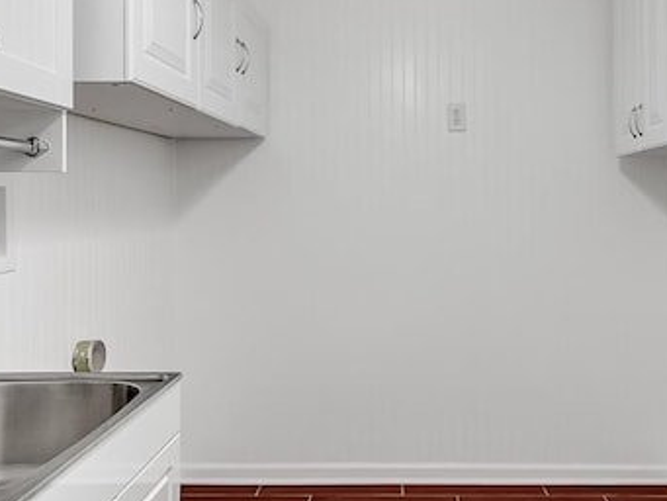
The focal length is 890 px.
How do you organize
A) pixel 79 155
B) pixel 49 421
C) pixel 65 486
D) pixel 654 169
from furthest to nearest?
pixel 654 169 > pixel 79 155 > pixel 49 421 > pixel 65 486

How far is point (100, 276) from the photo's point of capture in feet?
10.5

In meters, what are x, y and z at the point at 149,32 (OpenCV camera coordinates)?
(-0.45, -0.54, 2.24)

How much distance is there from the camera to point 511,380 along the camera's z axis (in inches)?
156

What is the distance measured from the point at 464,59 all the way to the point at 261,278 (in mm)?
1346

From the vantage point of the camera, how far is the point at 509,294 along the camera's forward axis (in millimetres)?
3947

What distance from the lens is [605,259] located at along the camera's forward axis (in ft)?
12.8

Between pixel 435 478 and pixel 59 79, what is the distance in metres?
2.70

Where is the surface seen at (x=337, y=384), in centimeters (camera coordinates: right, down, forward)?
(2, 60, 406)

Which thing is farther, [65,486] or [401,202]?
[401,202]

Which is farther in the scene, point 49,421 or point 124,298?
point 124,298

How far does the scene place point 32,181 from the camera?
8.47ft

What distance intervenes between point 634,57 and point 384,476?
2118 millimetres

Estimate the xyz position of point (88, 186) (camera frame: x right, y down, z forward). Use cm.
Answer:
(-80, -21, 305)

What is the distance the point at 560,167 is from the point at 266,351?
1559 mm

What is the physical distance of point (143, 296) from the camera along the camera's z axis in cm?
368

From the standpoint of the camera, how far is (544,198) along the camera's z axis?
390 cm

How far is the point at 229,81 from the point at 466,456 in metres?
1.97

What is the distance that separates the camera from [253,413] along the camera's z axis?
411cm

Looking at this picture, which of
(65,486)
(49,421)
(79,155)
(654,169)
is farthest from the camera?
(654,169)

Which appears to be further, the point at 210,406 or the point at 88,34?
the point at 210,406

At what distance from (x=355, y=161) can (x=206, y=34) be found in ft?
4.13

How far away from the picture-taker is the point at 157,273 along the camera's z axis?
152 inches
